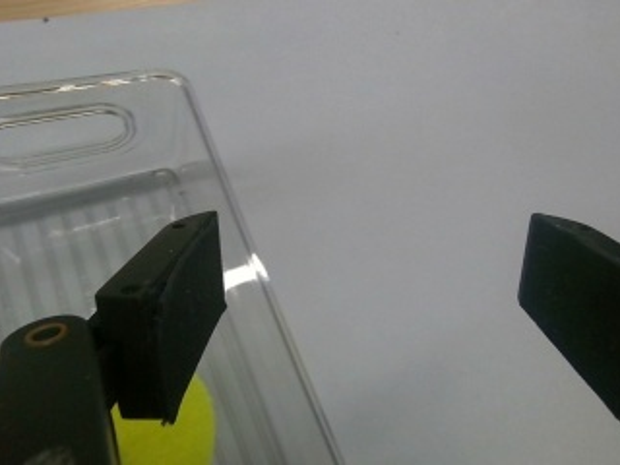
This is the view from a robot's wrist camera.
Order the spot at [615, 276] and the tray near [55, 132] by distance to the camera: which is closest? The spot at [615, 276].
what is distance between the spot at [615, 276] and the tray near [55, 132]
Answer in m. It's about 0.227 m.
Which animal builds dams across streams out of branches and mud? The beaver
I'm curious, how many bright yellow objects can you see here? I can see one bright yellow object.
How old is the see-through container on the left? I can't tell the container's age from a photo.
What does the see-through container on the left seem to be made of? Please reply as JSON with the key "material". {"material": "clear plastic"}
Can you see whether the spot at [471, 37] or the spot at [169, 194] is farther from the camera? The spot at [471, 37], by depth.
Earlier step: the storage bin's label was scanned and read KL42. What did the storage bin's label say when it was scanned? KL42
If you measured from the camera, would the spot at [295, 95] or the spot at [260, 235] be closer? The closer one is the spot at [260, 235].
